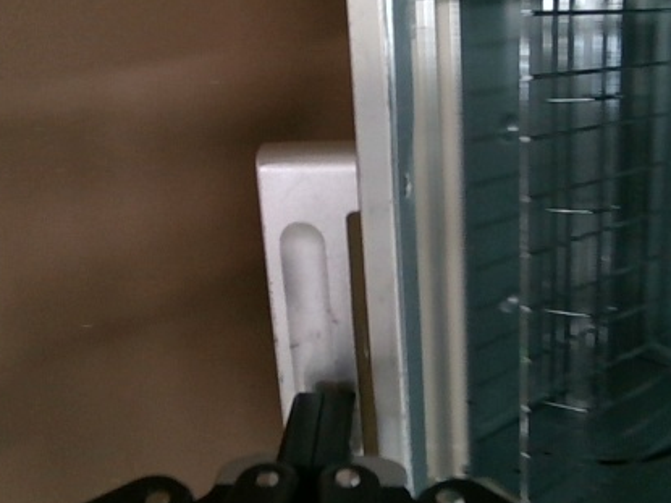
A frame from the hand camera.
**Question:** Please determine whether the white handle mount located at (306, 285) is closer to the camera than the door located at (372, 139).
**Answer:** no

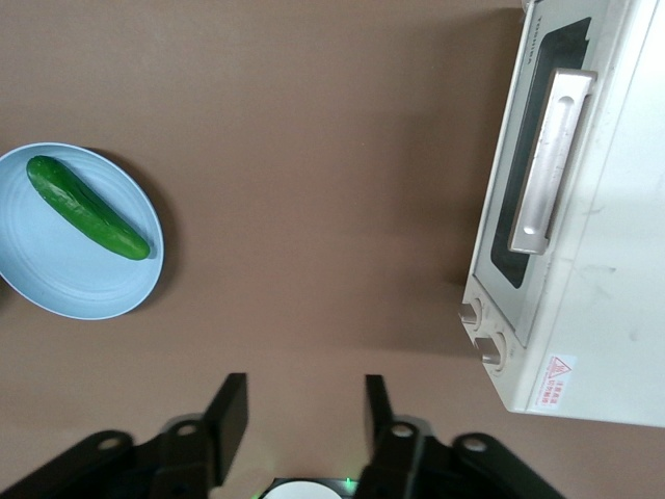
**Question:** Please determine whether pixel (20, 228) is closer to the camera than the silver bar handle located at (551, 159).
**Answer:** no

